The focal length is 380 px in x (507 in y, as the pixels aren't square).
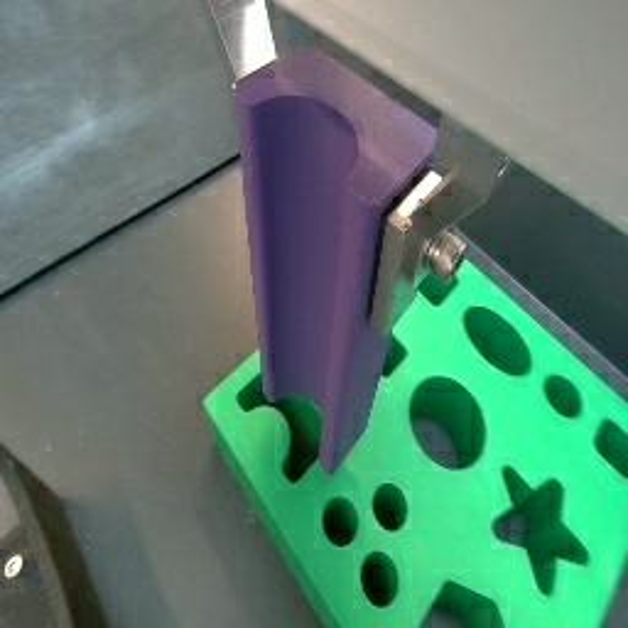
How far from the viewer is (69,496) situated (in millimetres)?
275

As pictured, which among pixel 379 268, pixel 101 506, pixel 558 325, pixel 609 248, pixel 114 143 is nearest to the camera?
pixel 379 268

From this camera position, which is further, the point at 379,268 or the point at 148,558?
the point at 148,558

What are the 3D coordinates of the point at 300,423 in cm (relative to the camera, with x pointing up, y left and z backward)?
(-6.3, 0.5, -29.5)

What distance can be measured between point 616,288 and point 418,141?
1.052 feet

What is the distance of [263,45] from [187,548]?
0.795 feet

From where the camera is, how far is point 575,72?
0.061 m

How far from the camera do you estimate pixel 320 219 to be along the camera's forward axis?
0.143 metres

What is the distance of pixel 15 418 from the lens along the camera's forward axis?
30.0 cm

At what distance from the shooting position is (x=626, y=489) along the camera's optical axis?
0.803 feet

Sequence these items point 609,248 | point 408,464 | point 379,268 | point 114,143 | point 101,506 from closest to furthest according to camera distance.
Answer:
1. point 379,268
2. point 408,464
3. point 101,506
4. point 609,248
5. point 114,143

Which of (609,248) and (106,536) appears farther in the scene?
(609,248)

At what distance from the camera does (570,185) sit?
0.222 ft

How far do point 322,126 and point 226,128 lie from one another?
0.361 meters

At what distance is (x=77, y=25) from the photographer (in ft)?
1.241

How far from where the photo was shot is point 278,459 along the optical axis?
24.3 cm

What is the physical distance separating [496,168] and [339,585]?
0.188 metres

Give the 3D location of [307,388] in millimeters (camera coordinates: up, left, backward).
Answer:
(-31, -1, -213)

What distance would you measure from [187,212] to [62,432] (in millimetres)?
204

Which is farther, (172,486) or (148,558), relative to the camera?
(172,486)

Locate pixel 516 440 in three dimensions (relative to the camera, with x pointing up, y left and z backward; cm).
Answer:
(-6.4, -14.2, -25.7)

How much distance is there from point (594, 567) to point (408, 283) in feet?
0.690

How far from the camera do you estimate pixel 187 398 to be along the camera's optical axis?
31.5 cm
